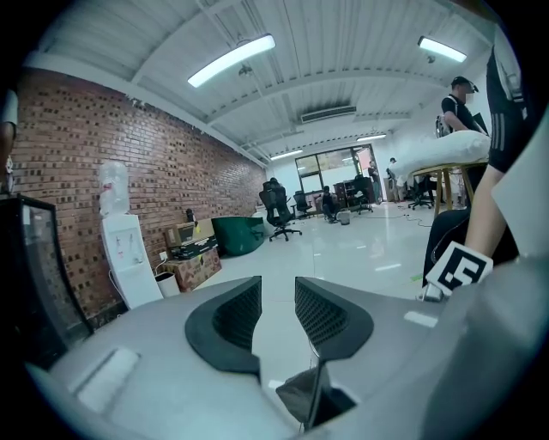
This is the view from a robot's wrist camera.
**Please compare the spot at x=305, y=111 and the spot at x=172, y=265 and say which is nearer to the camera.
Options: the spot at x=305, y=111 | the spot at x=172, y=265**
the spot at x=172, y=265

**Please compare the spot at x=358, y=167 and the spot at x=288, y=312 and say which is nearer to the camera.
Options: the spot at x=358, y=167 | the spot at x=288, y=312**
the spot at x=288, y=312

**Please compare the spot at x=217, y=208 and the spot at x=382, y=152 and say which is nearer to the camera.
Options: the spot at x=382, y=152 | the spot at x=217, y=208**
the spot at x=217, y=208

